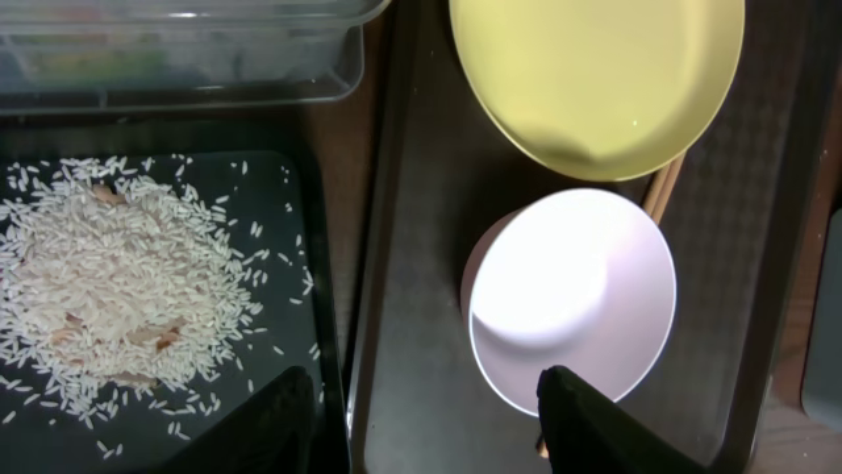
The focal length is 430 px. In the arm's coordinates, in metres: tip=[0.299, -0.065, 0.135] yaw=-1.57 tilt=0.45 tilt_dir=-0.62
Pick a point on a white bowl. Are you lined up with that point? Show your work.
White bowl: pixel (569, 290)
Spot straight below the gripper: (351, 276)
Gap right in the image ≈ 0.136 m
Gap up in the image ≈ -0.014 m
Image right, in the arm's axes = (cos(yaw), sin(yaw)) = (cos(-1.57), sin(-1.57)) = (0.001, -1.000)
Image up, in the arm's axes = (-sin(yaw), cos(yaw)) = (1.000, 0.001)
Move = gap right × image right + gap up × image up = 0.136 × (0.001, -1.000) + (-0.014) × (1.000, 0.001) = (-0.014, -0.136) m
New position = tip + move = (0.299, -0.065) + (-0.014, -0.136) = (0.285, -0.201) m
Length of the move = √((-0.014)² + (-0.136)²) = 0.137 m
Lined up (within 0.02 m)? 0.137 ≥ 0.02, so no
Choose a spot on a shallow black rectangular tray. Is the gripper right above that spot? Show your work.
Shallow black rectangular tray: pixel (45, 448)
Spot straight below the gripper: (351, 276)
Gap right in the image ≈ -0.146 m
Gap up in the image ≈ -0.079 m
Image right, in the arm's axes = (cos(yaw), sin(yaw)) = (cos(-1.57), sin(-1.57)) = (0.001, -1.000)
Image up, in the arm's axes = (-sin(yaw), cos(yaw)) = (1.000, 0.001)
Move = gap right × image right + gap up × image up = -0.146 × (0.001, -1.000) + (-0.079) × (1.000, 0.001) = (-0.079, 0.146) m
New position = tip + move = (0.299, -0.065) + (-0.079, 0.146) = (0.220, 0.081) m
Length of the move = √((-0.079)² + 0.146²) = 0.166 m
Lined up (within 0.02 m)? 0.166 ≥ 0.02, so no
